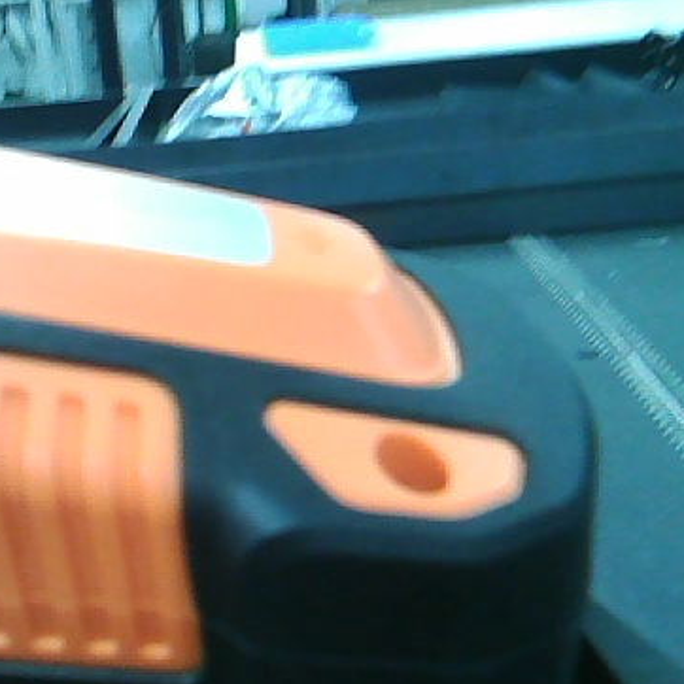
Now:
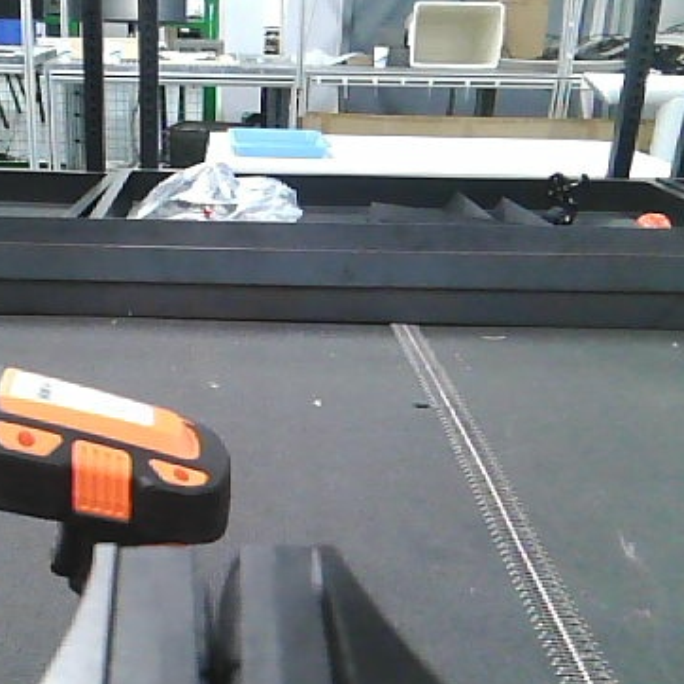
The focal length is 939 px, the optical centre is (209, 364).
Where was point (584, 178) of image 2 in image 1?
[683, 34]
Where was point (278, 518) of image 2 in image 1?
hidden
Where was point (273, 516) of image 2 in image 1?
hidden
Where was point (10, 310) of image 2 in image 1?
hidden
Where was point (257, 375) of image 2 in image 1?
hidden
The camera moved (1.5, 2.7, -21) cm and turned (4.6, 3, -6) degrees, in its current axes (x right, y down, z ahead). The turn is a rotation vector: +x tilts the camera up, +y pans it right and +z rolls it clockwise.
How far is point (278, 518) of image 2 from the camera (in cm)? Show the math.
Match in image 1: hidden, so can't triangulate
Depth ≈ 61.7 cm
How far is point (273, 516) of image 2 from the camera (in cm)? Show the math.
Match in image 1: hidden, so can't triangulate
Depth ≈ 61.9 cm
